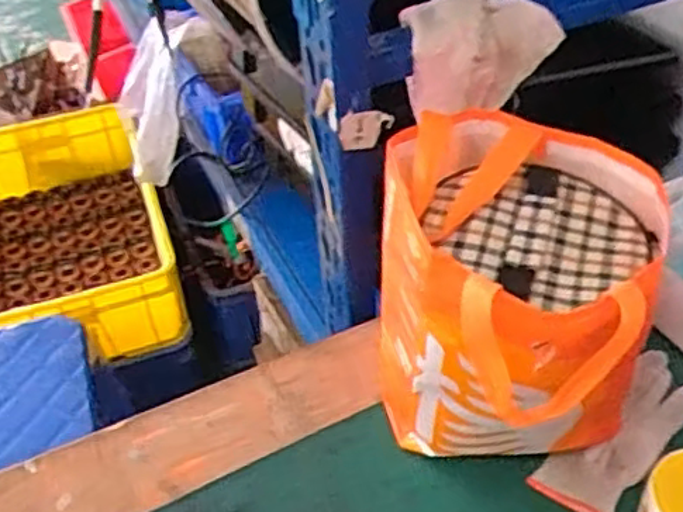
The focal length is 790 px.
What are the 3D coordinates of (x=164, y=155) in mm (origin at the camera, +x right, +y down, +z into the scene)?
(-309, -175, 1373)

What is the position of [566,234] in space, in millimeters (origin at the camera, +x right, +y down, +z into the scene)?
(181, -18, 637)

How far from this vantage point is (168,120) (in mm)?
1371

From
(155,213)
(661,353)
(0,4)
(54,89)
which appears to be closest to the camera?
(661,353)

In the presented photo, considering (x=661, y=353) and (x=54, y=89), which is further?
(x=54, y=89)

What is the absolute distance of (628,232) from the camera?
641 millimetres

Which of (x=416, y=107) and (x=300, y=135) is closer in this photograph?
(x=416, y=107)

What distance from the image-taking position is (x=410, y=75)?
2.402 feet

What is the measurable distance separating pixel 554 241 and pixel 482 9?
249mm

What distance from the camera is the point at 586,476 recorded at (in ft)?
2.28

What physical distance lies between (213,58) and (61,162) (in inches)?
23.15

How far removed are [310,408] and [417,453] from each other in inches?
4.59

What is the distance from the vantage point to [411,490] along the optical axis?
708mm

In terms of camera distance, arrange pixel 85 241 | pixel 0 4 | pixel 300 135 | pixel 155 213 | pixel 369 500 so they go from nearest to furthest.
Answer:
pixel 369 500
pixel 300 135
pixel 155 213
pixel 85 241
pixel 0 4

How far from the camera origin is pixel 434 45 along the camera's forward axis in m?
0.73

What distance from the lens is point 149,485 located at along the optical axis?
2.351 ft

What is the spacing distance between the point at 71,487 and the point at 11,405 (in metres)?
0.42

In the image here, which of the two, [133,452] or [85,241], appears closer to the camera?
[133,452]

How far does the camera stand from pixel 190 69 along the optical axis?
50.12 inches

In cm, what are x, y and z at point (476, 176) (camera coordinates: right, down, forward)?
(11.3, -6.7, 66.3)

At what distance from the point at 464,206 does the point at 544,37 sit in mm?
231

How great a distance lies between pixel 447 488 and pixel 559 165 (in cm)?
30.1

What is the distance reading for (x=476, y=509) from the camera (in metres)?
0.69
